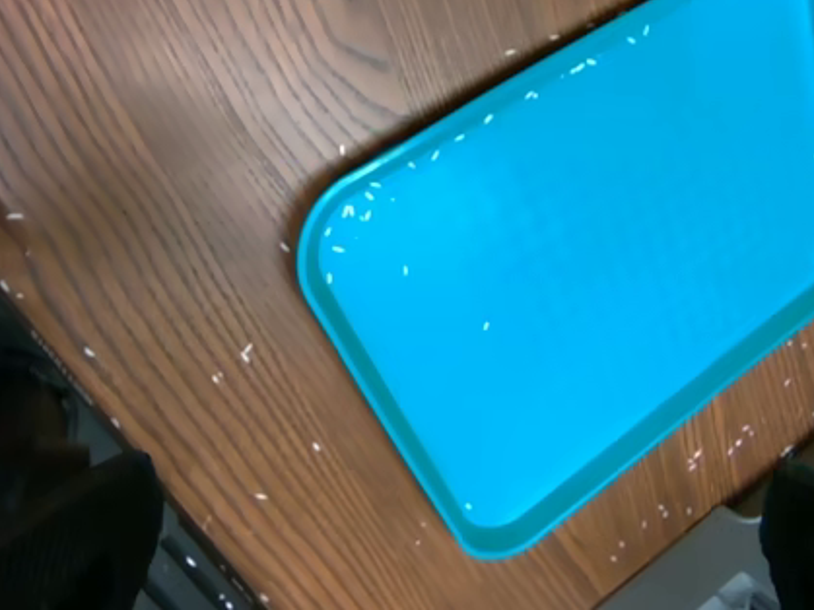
What is the depth gap between the gripper fingertips and the teal tray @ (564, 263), along the approach direction only? Give it in millimetres. Roughly is fine. -> 296
To get my fingers lined up with the teal tray, which way and how far do I move sideways? Give it in millimetres. Roughly is fine. Use signs: + is right. -> +65
